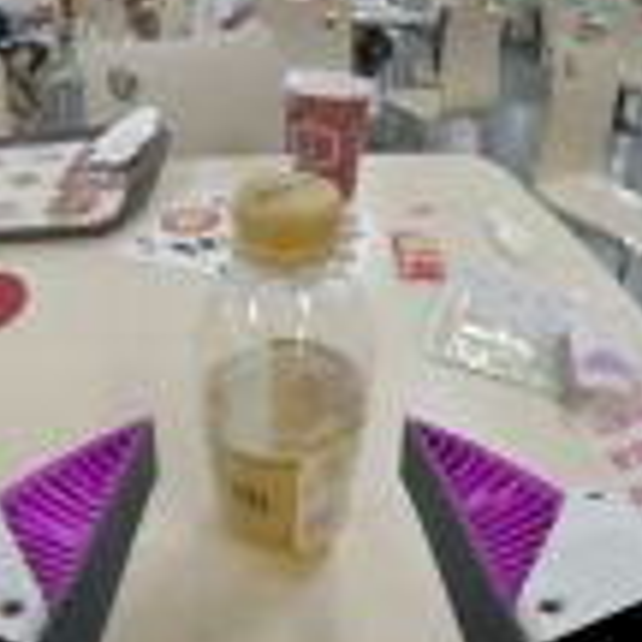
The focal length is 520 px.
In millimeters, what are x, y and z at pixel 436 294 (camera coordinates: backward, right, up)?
(-413, 94, 20)

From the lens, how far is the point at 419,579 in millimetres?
227

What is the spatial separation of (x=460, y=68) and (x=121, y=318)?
1.782m

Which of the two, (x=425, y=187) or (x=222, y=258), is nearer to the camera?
(x=222, y=258)

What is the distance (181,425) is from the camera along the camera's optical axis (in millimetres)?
295

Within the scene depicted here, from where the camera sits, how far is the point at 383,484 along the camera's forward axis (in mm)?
272

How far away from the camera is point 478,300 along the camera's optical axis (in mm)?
402

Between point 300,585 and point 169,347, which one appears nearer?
point 300,585

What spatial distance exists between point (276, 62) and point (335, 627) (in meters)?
0.871

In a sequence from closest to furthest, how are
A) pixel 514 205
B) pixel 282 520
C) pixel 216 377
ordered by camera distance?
pixel 216 377, pixel 282 520, pixel 514 205

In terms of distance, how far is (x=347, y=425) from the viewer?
0.548 feet

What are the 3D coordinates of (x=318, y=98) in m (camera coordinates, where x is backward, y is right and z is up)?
(-0.444, -0.001, 0.202)

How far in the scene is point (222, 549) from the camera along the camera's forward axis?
23.5 centimetres

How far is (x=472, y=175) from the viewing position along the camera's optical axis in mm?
615

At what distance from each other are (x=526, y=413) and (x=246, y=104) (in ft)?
2.424

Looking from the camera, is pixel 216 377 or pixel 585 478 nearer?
pixel 216 377

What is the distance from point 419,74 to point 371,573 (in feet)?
8.170

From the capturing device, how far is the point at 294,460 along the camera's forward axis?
16.7 centimetres

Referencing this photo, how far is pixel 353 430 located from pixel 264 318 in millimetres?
54

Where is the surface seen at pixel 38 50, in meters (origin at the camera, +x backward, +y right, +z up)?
(-2.587, -1.779, 1.647)

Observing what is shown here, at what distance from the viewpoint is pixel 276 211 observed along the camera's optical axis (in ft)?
0.432

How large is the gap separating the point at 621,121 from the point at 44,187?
4406 millimetres

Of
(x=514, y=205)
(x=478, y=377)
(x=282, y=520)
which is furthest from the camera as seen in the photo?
(x=514, y=205)
